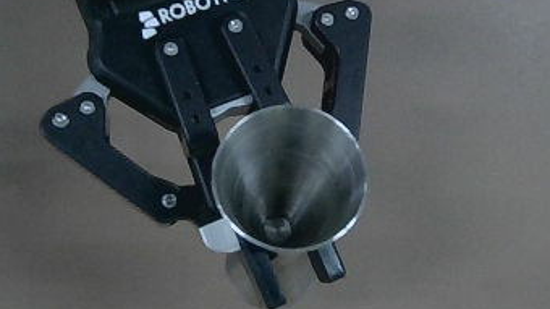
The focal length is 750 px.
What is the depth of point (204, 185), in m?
0.273
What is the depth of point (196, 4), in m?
0.284
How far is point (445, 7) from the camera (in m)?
0.574
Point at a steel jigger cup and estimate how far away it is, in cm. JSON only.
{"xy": [287, 178], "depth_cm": 26.5}
